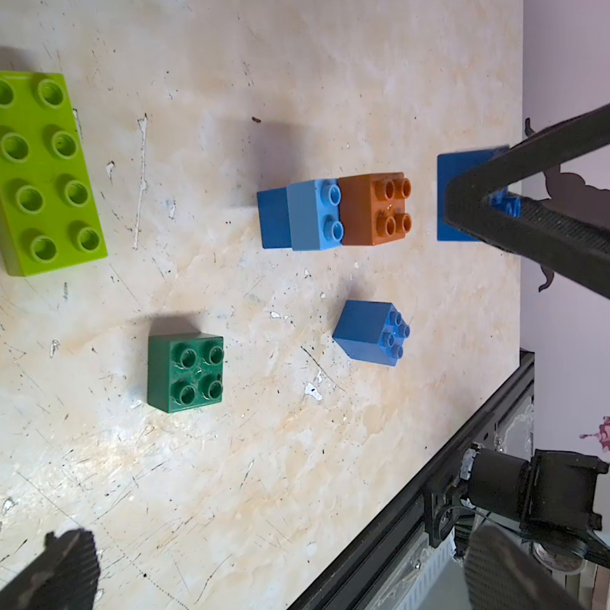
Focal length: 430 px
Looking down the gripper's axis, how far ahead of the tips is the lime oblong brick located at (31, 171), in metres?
around 0.091 metres
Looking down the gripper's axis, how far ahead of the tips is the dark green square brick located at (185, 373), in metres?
around 0.104 metres
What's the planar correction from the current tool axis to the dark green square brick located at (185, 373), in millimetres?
42 millimetres to the left; 25 millimetres down
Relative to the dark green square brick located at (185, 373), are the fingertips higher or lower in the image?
lower
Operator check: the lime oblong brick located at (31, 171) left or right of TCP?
left
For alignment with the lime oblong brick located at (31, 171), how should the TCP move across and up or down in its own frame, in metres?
0.085 metres to the left; 0.062 metres up
